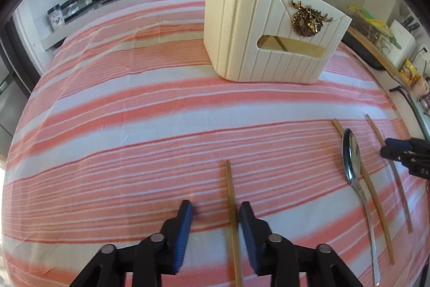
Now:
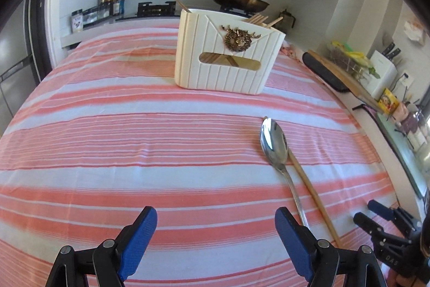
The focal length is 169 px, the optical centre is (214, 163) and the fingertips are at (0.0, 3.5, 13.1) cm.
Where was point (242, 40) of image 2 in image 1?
[315, 23]
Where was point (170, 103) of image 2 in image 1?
[225, 111]
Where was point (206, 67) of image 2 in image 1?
[265, 54]
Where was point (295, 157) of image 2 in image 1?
[364, 167]
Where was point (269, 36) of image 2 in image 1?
[339, 20]
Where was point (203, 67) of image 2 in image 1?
[261, 54]
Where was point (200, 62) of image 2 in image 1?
[258, 48]
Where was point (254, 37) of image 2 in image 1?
[327, 20]
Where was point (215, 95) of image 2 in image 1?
[276, 90]
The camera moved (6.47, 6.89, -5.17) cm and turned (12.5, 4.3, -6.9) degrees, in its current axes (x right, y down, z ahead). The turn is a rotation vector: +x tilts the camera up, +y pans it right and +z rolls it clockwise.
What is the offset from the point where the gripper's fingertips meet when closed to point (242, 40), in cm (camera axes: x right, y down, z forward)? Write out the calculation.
In image 1: (315, 23)
Lens distortion: too large to triangulate
Depth by eye: about 18.7 cm
Right of the camera: about 3.9 cm
Down from the camera: about -17.0 cm
From the fingertips = (right, down, depth) - fingertips = (3.9, -17.0, 18.7) - (0.0, 3.5, 13.1) = (3.9, -20.5, 5.6) cm
Is that point where the fingertips would close? no
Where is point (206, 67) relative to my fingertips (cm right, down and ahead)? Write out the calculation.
In image 1: (265, 54)
Lens distortion: too large to triangulate
Depth by eye: about 22.1 cm
Right of the camera: about -1.3 cm
Down from the camera: about -14.2 cm
From the fingertips = (right, down, depth) - fingertips = (-1.3, -14.2, 22.1) - (0.0, 3.5, 13.1) = (-1.3, -17.7, 9.0) cm
Is that point where the fingertips would close? no
